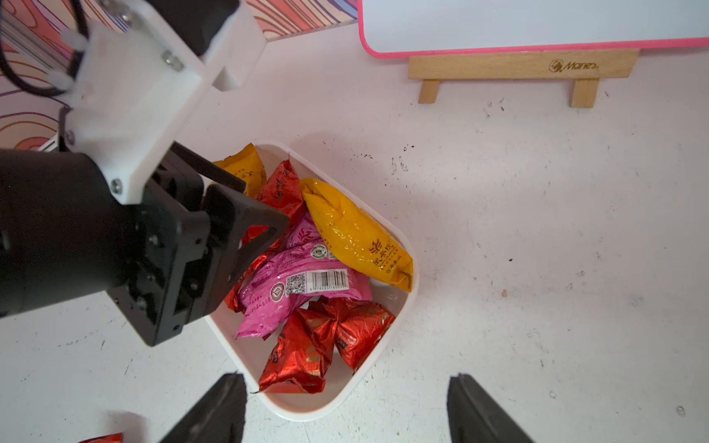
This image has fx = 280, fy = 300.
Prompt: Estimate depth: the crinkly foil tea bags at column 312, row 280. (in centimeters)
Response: 22.8 centimeters

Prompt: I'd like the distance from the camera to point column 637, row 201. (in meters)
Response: 0.259 meters

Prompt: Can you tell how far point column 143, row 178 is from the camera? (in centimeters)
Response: 11.9 centimeters

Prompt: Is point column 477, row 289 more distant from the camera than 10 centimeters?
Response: yes

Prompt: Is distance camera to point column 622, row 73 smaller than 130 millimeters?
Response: no

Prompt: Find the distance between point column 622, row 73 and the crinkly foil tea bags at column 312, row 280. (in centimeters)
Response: 32.3 centimeters

